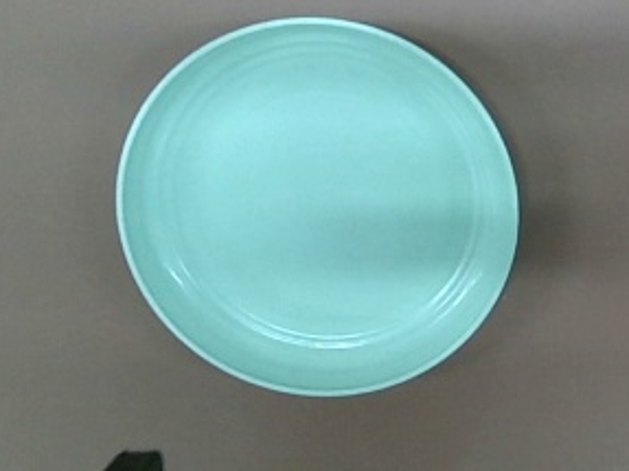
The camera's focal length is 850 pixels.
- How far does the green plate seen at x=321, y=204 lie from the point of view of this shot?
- Close to 17.6 inches.
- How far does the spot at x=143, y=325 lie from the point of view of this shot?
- Close to 19.4 inches.
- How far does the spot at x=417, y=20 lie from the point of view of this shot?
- Close to 16.1 inches.
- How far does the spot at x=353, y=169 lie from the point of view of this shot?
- Close to 17.3 inches.
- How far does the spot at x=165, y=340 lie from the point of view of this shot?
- Close to 19.5 inches.
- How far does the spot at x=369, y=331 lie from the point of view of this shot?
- Close to 18.2 inches.
